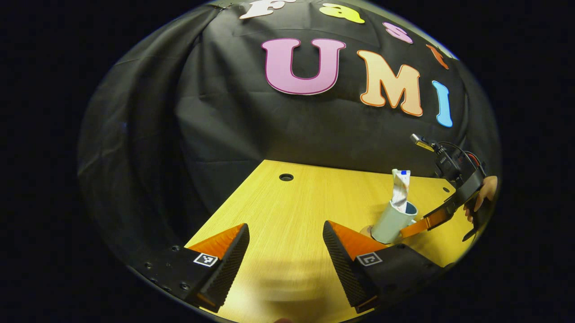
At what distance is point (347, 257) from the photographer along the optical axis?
0.249 ft

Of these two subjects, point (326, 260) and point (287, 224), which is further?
point (287, 224)

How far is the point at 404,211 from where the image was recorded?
0.688ft

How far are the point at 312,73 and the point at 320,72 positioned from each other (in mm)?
32

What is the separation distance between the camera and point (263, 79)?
1.513 feet

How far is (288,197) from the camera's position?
1.443 ft

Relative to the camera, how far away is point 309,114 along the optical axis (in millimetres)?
523

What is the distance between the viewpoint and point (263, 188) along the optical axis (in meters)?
0.475

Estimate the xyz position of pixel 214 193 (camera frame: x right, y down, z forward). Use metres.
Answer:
(-0.429, 0.195, 0.765)

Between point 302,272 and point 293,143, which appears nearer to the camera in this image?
point 302,272

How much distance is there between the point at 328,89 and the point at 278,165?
422 millimetres

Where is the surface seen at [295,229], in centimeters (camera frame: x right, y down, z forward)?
(2.1, 18.0, 31.6)

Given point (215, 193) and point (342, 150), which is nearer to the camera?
point (342, 150)

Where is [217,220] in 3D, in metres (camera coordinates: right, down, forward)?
(-0.177, 0.164, 0.313)

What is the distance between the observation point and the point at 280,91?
484 millimetres

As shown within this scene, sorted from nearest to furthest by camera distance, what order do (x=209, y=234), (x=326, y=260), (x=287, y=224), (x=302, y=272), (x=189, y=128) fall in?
(x=302, y=272)
(x=326, y=260)
(x=209, y=234)
(x=287, y=224)
(x=189, y=128)

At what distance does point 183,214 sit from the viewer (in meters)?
0.648

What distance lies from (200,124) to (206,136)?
7.2 cm

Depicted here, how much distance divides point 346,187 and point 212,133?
629mm

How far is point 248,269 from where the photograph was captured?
20.2 cm

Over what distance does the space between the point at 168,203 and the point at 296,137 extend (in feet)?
2.530

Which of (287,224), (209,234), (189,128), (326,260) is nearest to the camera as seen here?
(326,260)

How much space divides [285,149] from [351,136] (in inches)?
11.42
